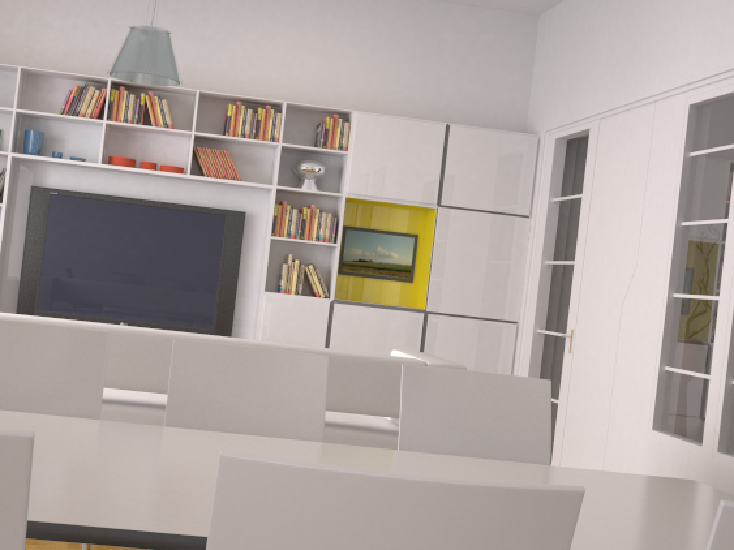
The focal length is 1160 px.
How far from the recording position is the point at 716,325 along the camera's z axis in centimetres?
605

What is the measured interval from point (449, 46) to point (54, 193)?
11.1 ft

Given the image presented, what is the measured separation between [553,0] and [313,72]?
76.1 inches

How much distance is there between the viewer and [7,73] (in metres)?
8.70

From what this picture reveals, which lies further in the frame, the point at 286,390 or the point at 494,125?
the point at 494,125

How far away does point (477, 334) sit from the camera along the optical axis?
9.09 meters

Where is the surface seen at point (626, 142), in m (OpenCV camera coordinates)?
(1.64, -0.84, 7.47)

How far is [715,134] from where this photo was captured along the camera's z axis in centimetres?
640

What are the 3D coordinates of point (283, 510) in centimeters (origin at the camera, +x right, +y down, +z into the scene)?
(-10, 29, 144)

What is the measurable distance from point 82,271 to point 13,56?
176 cm

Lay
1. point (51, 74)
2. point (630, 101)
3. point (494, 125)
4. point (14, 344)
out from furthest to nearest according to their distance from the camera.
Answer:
point (494, 125) → point (51, 74) → point (630, 101) → point (14, 344)

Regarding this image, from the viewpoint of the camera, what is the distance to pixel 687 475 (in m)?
6.16

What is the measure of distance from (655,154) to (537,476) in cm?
442

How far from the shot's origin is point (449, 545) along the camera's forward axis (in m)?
1.48

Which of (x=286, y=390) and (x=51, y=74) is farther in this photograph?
(x=51, y=74)

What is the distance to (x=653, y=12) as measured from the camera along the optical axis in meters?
7.29

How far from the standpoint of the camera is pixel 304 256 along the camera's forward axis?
360 inches

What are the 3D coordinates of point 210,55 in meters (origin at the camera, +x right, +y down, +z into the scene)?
(-1.24, -1.74, 9.07)

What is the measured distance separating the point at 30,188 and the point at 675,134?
4779 mm

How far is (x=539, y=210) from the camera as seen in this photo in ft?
29.3

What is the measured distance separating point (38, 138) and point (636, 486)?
21.6ft

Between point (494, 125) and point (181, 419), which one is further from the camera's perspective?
point (494, 125)

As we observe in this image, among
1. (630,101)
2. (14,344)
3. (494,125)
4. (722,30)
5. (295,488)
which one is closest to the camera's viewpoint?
(295,488)
